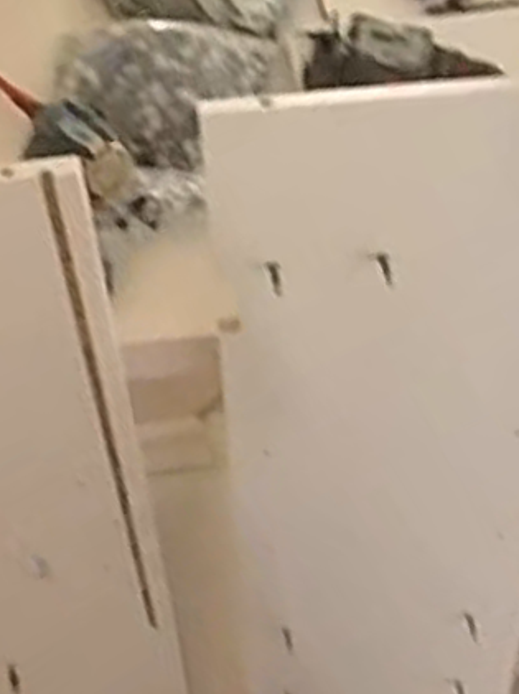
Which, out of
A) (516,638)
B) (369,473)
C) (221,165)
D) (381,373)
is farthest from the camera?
(516,638)

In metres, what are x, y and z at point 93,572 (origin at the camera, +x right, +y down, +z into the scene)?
(-0.173, 0.234, 1.165)

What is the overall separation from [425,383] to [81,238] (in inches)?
15.23

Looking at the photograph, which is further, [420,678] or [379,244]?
[420,678]

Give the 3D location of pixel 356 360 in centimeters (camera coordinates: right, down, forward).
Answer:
(8.6, 1.2, 101.5)

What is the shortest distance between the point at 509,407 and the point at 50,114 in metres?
0.510

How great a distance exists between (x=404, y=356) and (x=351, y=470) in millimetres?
186

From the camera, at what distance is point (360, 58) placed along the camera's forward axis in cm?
106.3

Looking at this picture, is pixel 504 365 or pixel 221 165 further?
pixel 504 365

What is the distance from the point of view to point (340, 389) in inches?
41.38

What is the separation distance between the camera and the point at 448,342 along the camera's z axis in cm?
100.6

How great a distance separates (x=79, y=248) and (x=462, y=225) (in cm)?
31.4

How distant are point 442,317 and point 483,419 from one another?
0.533 ft

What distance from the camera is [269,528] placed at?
1.224 m

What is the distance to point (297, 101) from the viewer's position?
2.726ft

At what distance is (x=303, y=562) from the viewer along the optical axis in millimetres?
1270

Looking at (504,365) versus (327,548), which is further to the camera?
(327,548)

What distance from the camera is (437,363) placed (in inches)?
40.60

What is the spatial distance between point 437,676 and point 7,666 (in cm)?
53.3

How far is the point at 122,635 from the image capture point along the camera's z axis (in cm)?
129.2

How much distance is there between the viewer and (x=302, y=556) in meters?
1.264

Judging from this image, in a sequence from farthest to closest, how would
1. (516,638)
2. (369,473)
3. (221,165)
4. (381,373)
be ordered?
(516,638) → (369,473) → (381,373) → (221,165)

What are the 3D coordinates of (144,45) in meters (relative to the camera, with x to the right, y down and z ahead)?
(-0.111, -0.290, 1.083)
